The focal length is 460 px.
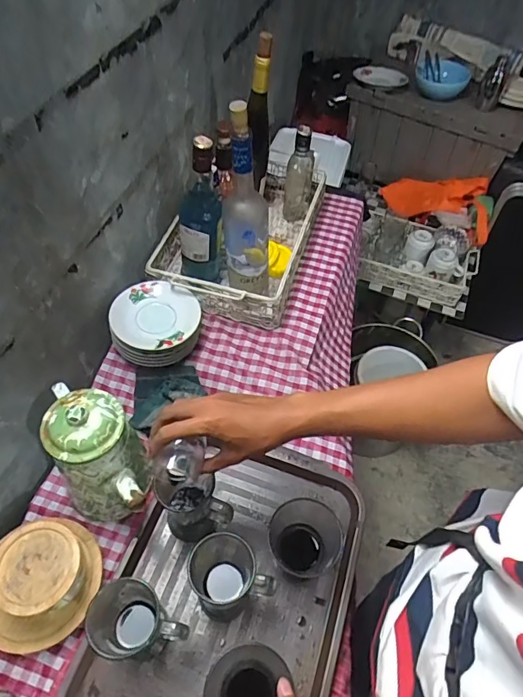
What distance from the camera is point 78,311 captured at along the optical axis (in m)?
0.716

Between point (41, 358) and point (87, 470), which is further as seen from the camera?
point (41, 358)

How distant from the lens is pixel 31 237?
0.572 metres

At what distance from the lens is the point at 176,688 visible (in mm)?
571

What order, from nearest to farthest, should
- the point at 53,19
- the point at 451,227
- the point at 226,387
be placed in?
the point at 53,19 < the point at 226,387 < the point at 451,227

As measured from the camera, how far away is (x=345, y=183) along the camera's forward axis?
70.75 inches

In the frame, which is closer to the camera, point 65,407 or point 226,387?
point 65,407

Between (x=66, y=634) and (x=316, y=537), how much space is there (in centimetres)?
34.1

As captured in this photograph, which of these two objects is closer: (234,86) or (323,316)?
(323,316)

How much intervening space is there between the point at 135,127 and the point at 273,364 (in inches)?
17.68

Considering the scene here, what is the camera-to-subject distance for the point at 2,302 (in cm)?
55.4

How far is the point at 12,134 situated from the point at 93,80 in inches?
6.38

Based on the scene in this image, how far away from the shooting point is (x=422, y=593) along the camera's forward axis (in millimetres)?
443

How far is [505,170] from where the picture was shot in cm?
148.8

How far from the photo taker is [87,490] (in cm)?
60.4

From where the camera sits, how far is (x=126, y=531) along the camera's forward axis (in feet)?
2.229

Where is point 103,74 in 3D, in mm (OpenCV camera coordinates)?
(-210, -364, 614)

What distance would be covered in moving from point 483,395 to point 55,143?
21.95 inches

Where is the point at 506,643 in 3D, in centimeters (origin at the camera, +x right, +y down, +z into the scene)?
(15.4, 18.5, 29.0)

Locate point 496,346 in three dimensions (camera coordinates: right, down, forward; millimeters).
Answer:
(983, -9, 1931)

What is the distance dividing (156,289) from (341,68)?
134.6 centimetres

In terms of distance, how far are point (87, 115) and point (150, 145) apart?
0.198 metres

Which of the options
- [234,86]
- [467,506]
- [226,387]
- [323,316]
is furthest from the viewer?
[234,86]
